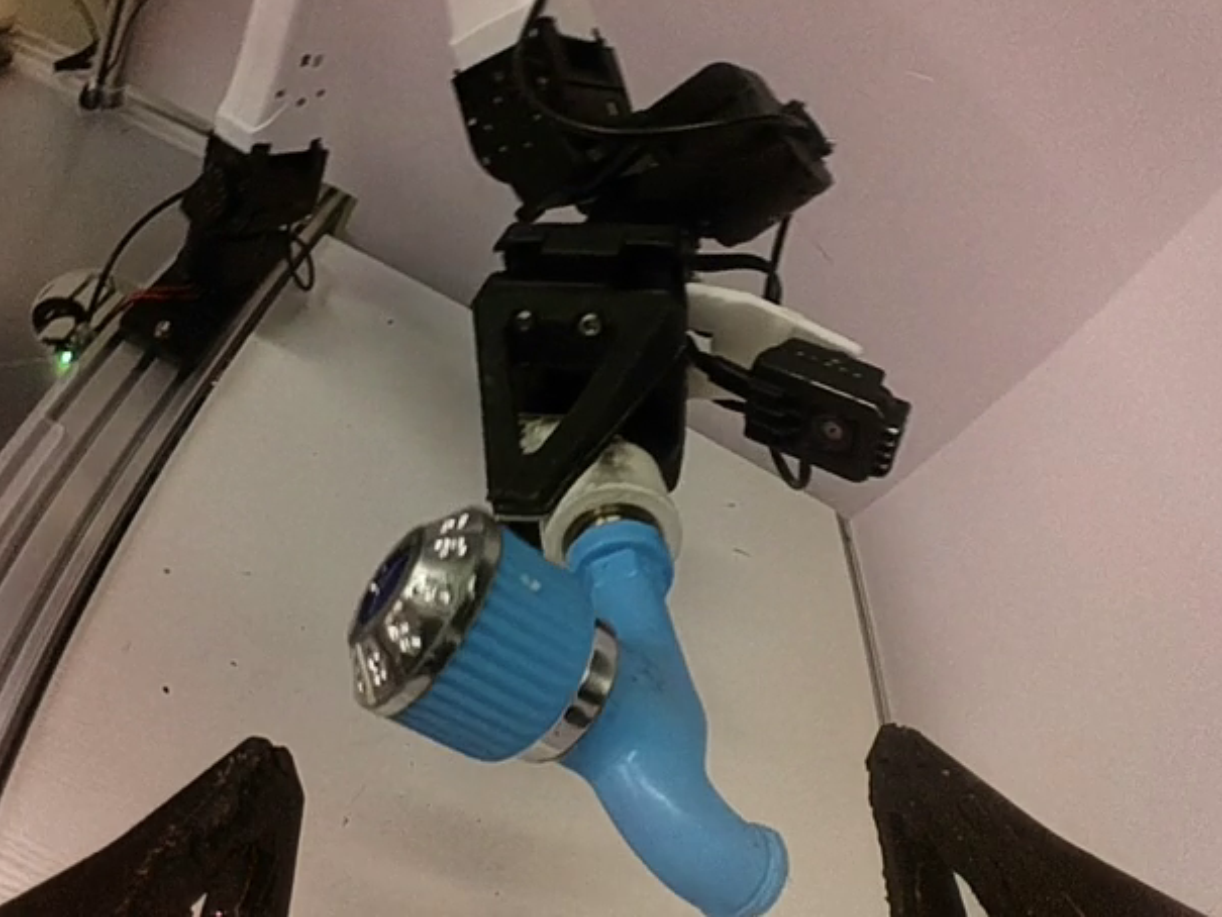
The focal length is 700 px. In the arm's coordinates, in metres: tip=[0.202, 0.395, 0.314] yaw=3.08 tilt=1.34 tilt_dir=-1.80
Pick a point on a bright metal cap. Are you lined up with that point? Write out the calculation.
Bright metal cap: pixel (425, 594)
Spot straight below the gripper: (236, 904)
Offset right in the image ≈ -0.029 m (as if seen from straight overhead; perspective puts the point's pixel right of the landing spot)
Offset up in the image ≈ 0.023 m
Image right, in the arm's axes = (cos(yaw), sin(yaw)) = (cos(3.08), sin(3.08)) = (-0.998, 0.062)
Image up, in the arm's axes = (-sin(yaw), cos(yaw)) = (-0.062, -0.998)
Move = offset right × image right + offset up × image up = -0.029 × (-0.998, 0.062) + 0.023 × (-0.062, -0.998) = (0.028, -0.025) m
New position = tip + move = (0.202, 0.395) + (0.028, -0.025) = (0.230, 0.370) m
Distance to move = √(0.028² + (-0.025)²) = 0.038 m
Lined up (within 0.02 m)? 0.038 ≥ 0.02, so no
